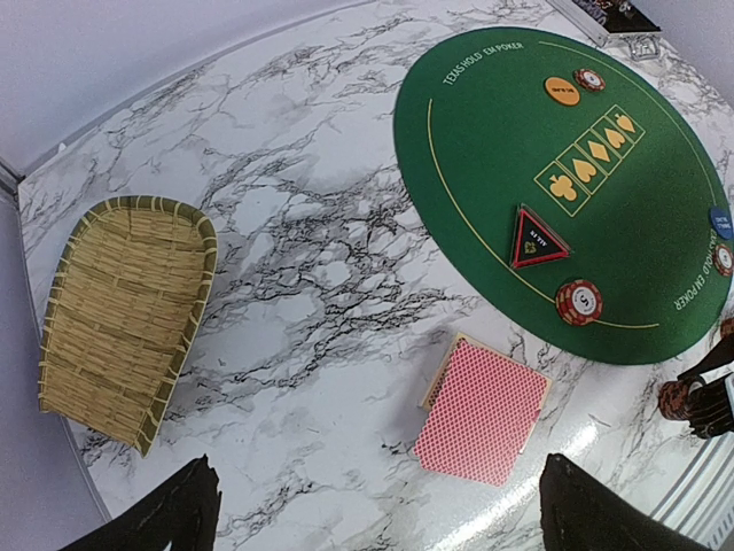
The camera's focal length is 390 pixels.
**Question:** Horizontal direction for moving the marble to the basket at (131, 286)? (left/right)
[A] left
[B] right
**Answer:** A

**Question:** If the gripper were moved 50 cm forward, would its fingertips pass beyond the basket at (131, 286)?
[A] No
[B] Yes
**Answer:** B

